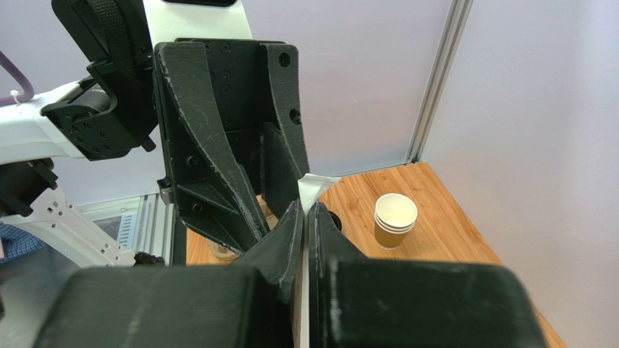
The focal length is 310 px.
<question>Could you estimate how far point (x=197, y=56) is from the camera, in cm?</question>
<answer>Maybe 15 cm.</answer>
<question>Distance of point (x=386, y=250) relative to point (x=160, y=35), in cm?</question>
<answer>My estimate is 69 cm.</answer>
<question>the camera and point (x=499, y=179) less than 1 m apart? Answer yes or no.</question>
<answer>yes</answer>
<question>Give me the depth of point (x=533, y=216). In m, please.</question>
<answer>It's 0.61 m away.</answer>
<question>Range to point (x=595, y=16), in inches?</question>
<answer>Approximately 18 in.</answer>
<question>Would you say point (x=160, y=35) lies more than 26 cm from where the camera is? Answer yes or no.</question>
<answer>no</answer>
